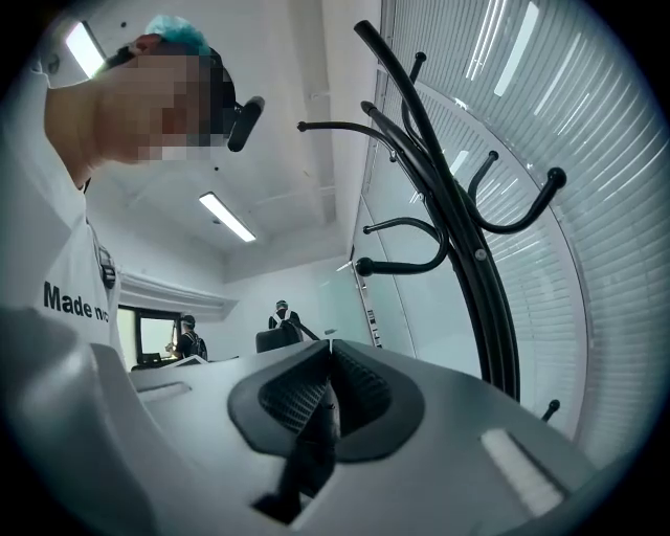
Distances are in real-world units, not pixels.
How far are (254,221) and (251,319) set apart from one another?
94.49 inches

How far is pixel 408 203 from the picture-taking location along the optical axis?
104.5 centimetres

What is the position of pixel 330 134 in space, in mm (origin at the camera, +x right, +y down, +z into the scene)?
(-59, -2053, 2092)

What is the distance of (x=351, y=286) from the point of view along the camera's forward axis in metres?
3.473

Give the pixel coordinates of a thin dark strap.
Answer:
[309,461]

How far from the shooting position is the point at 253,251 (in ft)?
13.469

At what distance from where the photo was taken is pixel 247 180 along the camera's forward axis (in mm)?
2433

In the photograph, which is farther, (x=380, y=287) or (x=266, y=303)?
(x=266, y=303)

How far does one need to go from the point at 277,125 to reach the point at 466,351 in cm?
313.4

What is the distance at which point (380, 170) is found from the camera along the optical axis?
128.5 centimetres

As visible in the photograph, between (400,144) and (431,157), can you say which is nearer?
(431,157)

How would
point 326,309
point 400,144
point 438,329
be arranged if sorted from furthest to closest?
point 326,309 → point 438,329 → point 400,144

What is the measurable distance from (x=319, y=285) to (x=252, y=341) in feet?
7.201

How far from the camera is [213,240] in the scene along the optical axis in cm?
345.1

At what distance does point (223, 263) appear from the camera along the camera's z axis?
4.081 metres

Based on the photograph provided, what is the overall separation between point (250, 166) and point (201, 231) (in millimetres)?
2089

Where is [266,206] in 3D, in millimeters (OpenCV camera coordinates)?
(-1445, -1233, 3130)

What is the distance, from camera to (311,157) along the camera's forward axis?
7.886 ft
